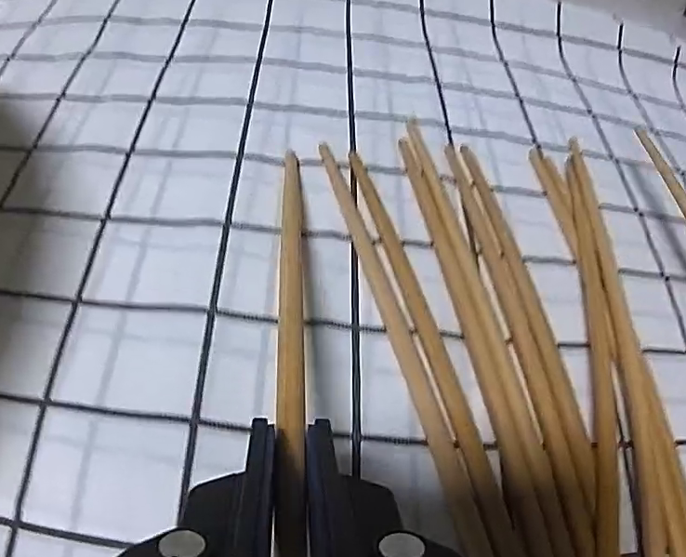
Along the camera's viewing axis, pixel x=57, y=263 is 0.184 m out.
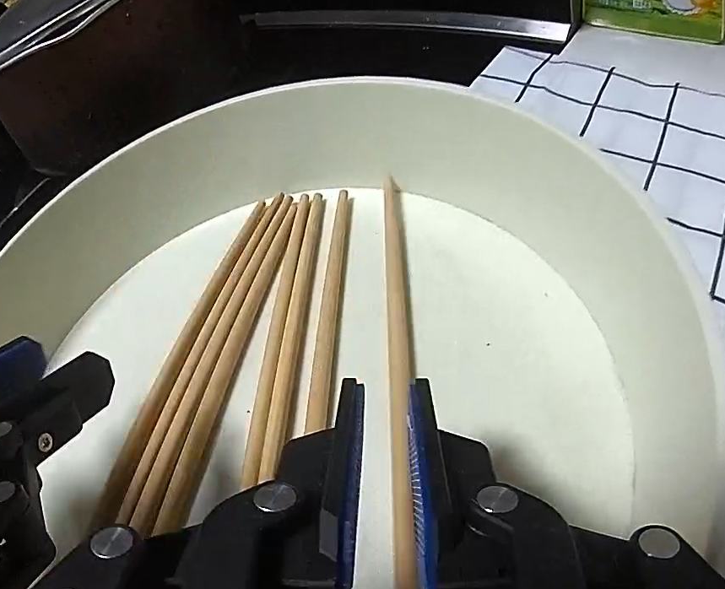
Along the camera's viewing axis, pixel x=462, y=362 is 0.180 m out.
